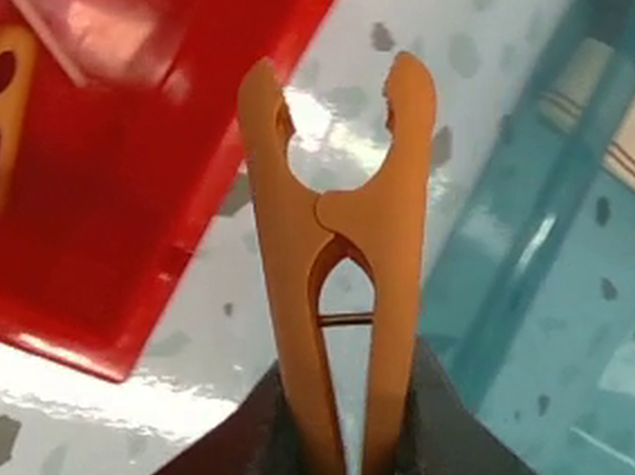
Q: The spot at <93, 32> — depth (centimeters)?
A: It's about 27.9 centimeters away.
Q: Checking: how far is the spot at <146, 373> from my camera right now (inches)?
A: Roughly 12.4 inches.
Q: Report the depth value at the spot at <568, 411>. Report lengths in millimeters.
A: I'd say 398 millimeters.
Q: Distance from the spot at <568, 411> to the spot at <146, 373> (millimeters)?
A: About 197 millimeters.
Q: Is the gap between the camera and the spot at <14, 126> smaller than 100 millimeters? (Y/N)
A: N.
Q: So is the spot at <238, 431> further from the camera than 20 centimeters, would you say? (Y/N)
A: N.
